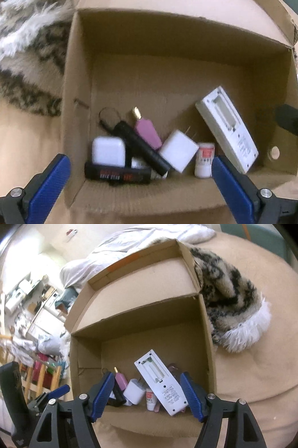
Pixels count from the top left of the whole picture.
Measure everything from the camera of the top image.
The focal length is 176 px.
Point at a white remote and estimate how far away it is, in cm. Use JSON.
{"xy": [227, 129], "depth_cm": 20.3}
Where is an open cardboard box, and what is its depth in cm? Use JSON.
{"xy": [75, 87], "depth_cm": 15.8}
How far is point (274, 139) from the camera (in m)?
0.208
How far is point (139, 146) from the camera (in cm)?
20.8
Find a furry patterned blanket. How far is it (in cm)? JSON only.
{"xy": [29, 47], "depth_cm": 19.5}
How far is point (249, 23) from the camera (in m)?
0.171
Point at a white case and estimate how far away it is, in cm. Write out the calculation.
Location: (109, 150)
Edge pixels: (91, 150), (125, 152)
Span in the image = √((125 − 91)² + (152 − 150)²) = 34 px
Actual span ≈ 4.2 cm
Distance from the camera = focal length × actual span / span in the image = 176 × 4.2 / 34 = 21.7 cm
